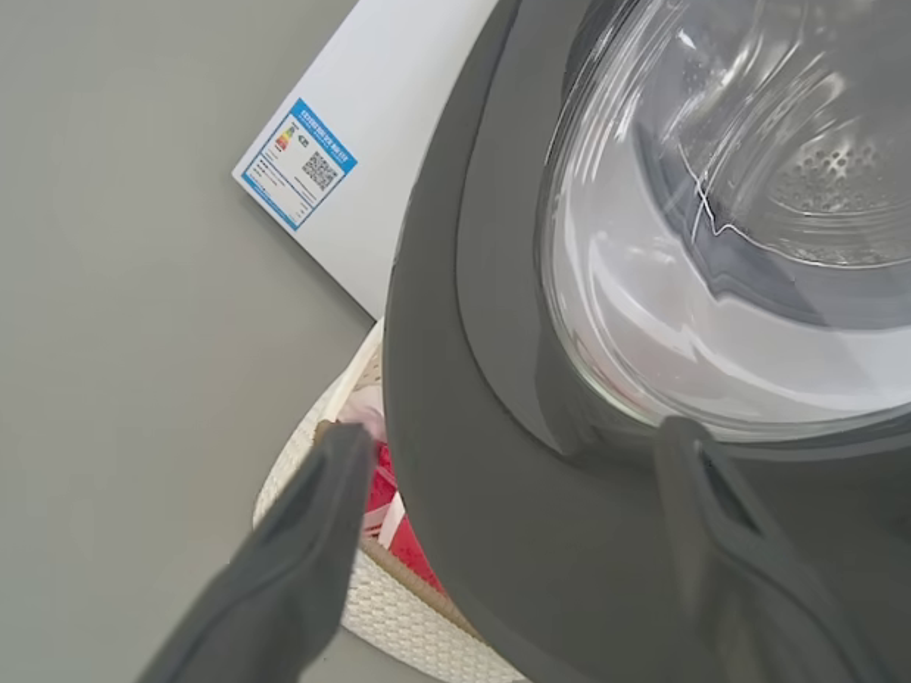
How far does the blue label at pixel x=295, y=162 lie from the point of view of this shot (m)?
About 0.643 meters

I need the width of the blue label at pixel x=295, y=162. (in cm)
About 7.4 centimeters

